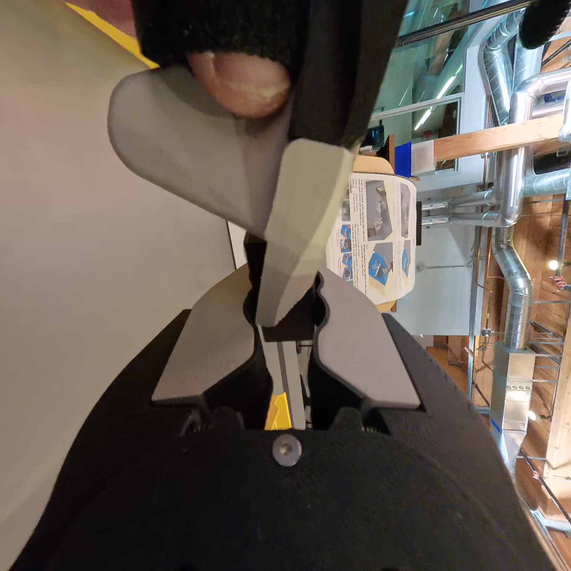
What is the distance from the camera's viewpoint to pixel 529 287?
2.753 meters

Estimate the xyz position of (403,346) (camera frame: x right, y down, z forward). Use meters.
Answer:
(0.038, 0.020, 0.078)

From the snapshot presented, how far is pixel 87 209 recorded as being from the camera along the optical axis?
21.4 cm

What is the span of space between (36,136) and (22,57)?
56 mm

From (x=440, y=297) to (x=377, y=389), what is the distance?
533.1cm

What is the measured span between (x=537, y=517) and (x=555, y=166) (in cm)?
444.6

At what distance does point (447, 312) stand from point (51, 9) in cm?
550.9

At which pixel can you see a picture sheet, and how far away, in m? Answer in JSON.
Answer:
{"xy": [371, 241], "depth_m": 0.520}

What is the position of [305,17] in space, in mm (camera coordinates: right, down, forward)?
(4, -48, 43)

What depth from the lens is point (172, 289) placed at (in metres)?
0.308

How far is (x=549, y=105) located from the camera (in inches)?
93.24

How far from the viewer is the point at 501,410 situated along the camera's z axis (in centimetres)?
316.1

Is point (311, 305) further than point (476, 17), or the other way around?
point (476, 17)

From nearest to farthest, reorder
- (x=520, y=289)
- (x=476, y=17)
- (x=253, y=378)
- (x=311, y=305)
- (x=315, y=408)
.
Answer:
(x=253, y=378)
(x=311, y=305)
(x=315, y=408)
(x=476, y=17)
(x=520, y=289)

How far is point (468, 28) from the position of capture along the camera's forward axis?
3054 millimetres

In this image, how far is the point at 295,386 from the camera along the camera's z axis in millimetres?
836

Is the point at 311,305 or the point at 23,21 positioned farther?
the point at 23,21

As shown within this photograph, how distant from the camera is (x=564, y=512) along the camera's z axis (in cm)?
278.3
